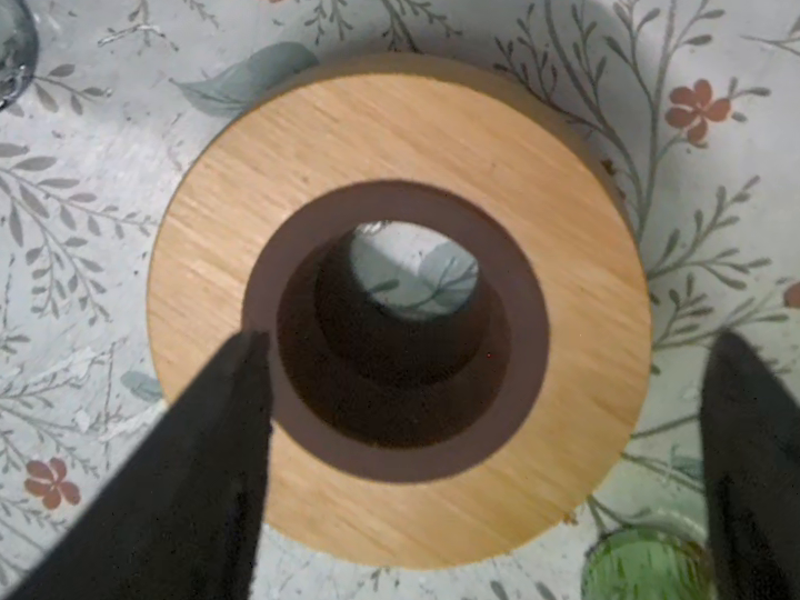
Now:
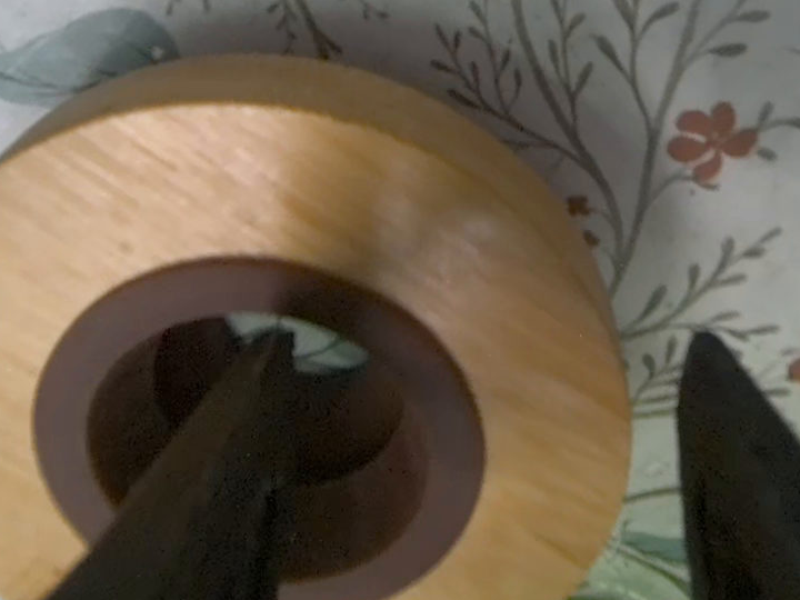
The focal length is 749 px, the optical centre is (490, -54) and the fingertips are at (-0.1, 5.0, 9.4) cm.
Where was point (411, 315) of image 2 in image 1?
[493, 218]
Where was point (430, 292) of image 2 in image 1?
[504, 201]
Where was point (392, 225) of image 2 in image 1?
[476, 153]
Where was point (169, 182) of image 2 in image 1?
[331, 129]
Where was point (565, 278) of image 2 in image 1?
[598, 190]
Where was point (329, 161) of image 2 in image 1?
[432, 109]
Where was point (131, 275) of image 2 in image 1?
[308, 199]
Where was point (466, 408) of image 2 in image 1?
[534, 291]
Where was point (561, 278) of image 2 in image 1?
[596, 190]
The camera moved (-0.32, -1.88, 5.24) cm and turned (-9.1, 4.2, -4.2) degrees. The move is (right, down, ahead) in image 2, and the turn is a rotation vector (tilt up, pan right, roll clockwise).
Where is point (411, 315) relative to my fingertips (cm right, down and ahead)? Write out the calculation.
In image 1: (493, 218)
Lens distortion: small
With the camera's turn undone = (493, 218) rotated by (9.1, -4.2, 4.2) degrees = (424, 88)
Parallax in y = 88 − 315 = -227 px
Pixels from centre = 88 − (-54) = 142 px
Depth = (focal length × move down − pixels from centre × move ahead) ÷ parallax = (749 × (-1.88) − 142 × 5.24) ÷ (-227) = (-1408.12 − 744.08) ÷ (-227) = -2152.2 ÷ (-227) = 9.5 cm
Right of the camera ≈ -1.0 cm
Down from the camera ≈ 4.4 cm
From the fingertips = (right, down, depth) − fingertips = (-1.0, 4.4, 9.5) − (-0.1, 5.0, 9.4) = (-0.9, -0.6, 0.1) cm
Between the fingers? yes
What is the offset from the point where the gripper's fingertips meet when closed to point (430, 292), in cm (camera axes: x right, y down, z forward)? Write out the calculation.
In image 1: (504, 201)
Lens distortion: small
With the camera's turn undone = (504, 201) rotated by (9.1, -4.2, 4.2) degrees = (436, 73)
Parallax in y = 73 − 292 = -219 px
Pixels from centre = 73 − (-54) = 127 px
Depth = (focal length × move down − pixels from centre × move ahead) ÷ parallax = (749 × (-1.88) − 127 × 5.24) ÷ (-219) = (-1408.12 − 665.48) ÷ (-219) = -2073.6 ÷ (-219) = 9.5 cm
Right of the camera ≈ -0.8 cm
Down from the camera ≈ 4.1 cm
From the fingertips = (right, down, depth) − fingertips = (-0.8, 4.1, 9.5) − (-0.1, 5.0, 9.4) = (-0.7, -0.9, 0.1) cm
Between the fingers? yes
